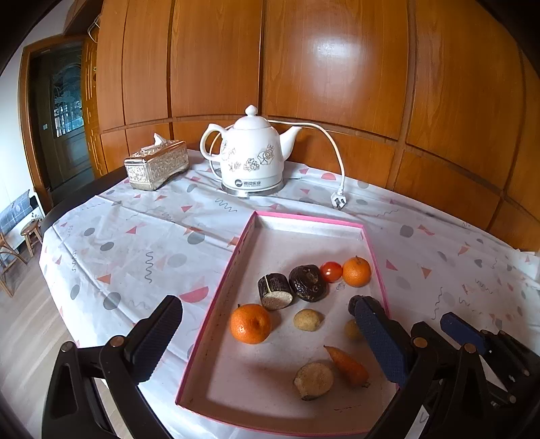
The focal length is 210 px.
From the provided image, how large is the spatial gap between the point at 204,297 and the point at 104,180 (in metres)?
0.70

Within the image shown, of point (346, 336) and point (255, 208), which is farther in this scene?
point (255, 208)

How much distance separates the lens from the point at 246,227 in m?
0.30

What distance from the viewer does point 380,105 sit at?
0.36 metres

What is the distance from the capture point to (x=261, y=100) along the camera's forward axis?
1.588 feet

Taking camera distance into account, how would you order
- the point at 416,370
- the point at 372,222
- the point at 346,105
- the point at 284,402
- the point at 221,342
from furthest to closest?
the point at 346,105
the point at 372,222
the point at 221,342
the point at 284,402
the point at 416,370

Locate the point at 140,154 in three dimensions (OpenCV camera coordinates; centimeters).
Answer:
(-33.7, -21.6, 44.6)

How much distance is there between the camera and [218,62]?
44.1 centimetres

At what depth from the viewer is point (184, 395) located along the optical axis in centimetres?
12.4

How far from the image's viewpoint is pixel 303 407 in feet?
0.44

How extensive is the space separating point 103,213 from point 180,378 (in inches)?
17.25

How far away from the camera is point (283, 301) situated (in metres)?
0.21

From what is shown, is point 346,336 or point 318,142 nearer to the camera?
point 346,336

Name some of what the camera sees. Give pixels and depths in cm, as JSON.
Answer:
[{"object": "carrot", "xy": [349, 366], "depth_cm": 15.1}, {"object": "red tomato", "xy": [331, 271], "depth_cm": 24.1}, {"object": "silver tissue box", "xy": [156, 164], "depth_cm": 46.3}, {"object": "shallow pink-rimmed tray", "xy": [233, 257], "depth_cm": 25.2}, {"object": "white ceramic kettle", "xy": [251, 155], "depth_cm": 39.3}]

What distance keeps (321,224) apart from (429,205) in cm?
36.9

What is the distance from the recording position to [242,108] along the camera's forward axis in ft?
1.68

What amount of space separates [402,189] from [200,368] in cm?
56.4

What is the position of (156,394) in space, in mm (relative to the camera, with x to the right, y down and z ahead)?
(-105, 150, 130)
